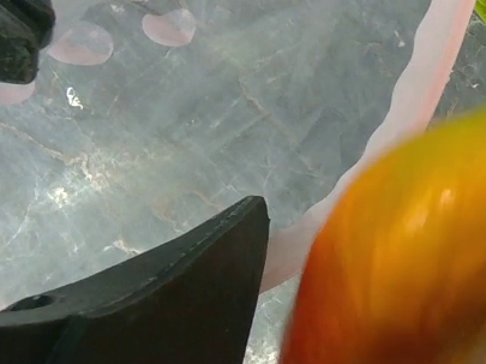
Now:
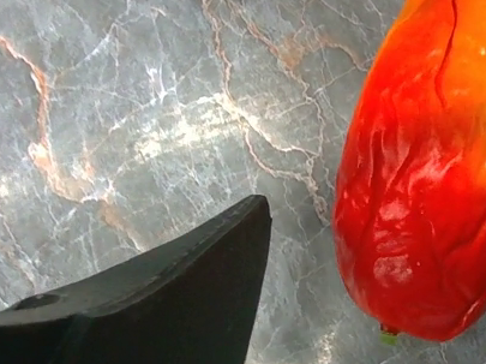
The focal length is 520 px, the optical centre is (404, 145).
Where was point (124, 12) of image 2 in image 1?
[34, 198]
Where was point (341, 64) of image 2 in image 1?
[195, 203]
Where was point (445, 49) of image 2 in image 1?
hidden
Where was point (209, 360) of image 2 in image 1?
on the gripper
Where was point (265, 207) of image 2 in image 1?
on the gripper
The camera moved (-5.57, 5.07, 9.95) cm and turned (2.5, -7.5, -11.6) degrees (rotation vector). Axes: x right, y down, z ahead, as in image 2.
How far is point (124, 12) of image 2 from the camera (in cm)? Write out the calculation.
In image 1: (34, 198)
Lens distortion: small
With the camera's turn undone = (34, 198) rotated by (-2.5, 7.5, 11.6) degrees = (122, 152)
Shift in y = 152 - 12 = 140 px
Pixels from centre = 152 - 145 = 7 px
Depth = (focal length × move down - pixels from centre × move ahead) / shift = (520 × 5.07 - 7 × 9.95) / 140 = (2636.4 - 69.65) / 140 = 2566.75 / 140 = 18.3 cm
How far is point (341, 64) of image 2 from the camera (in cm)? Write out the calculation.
In image 1: (195, 203)
Lens distortion: small
With the camera's turn undone = (195, 203) rotated by (-2.5, 7.5, 11.6) degrees = (260, 188)
Shift in y = 188 - 64 = 124 px
Pixels from centre = 188 - 145 = 43 px
Depth = (focal length × move down - pixels from centre × move ahead) / shift = (520 × 5.07 - 43 × 9.95) / 124 = (2636.4 - 427.85) / 124 = 2208.55 / 124 = 17.8 cm
